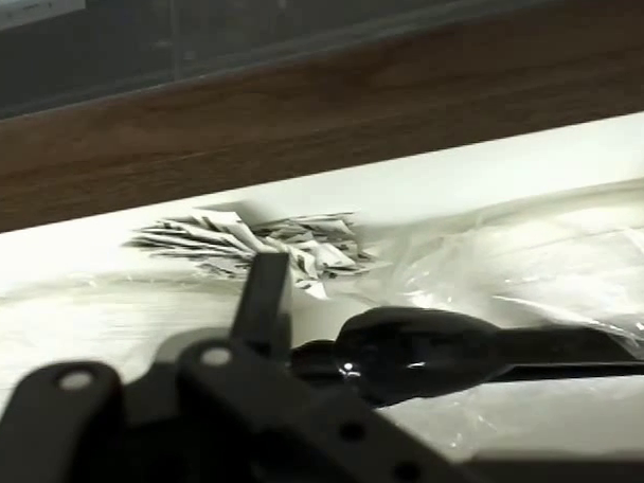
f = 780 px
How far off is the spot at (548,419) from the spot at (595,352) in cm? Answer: Estimated: 19.2 cm.
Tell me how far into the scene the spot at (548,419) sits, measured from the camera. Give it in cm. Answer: Depth: 53.2 cm.
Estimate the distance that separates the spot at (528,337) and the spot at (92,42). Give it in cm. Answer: 56.7 cm or so.
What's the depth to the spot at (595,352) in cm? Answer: It's about 35.6 cm away.
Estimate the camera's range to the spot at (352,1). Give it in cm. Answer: Estimated at 69.8 cm.
